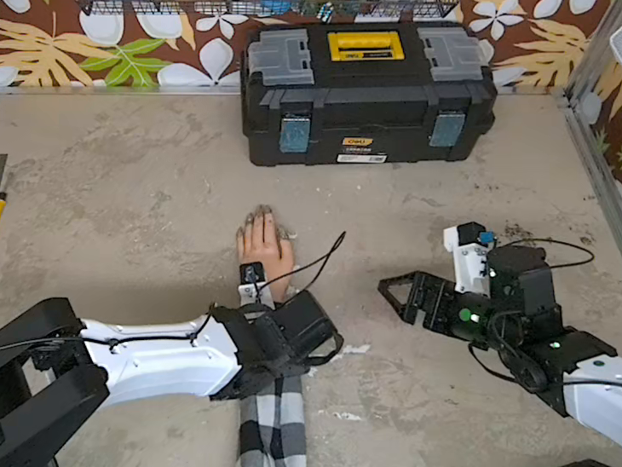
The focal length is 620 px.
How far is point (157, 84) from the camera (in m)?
1.271
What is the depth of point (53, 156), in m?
1.129
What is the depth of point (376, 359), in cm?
89.8
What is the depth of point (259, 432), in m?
0.791
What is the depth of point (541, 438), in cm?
83.2
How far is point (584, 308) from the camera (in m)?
0.952
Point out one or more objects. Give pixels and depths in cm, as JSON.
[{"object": "black toolbox yellow handle", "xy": [376, 91], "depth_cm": 99.0}]
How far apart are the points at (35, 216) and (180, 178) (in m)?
0.252
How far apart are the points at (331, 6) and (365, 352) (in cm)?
51.8
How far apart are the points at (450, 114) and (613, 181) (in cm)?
39.7
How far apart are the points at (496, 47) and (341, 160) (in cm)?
39.3
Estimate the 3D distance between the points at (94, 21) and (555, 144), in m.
0.889
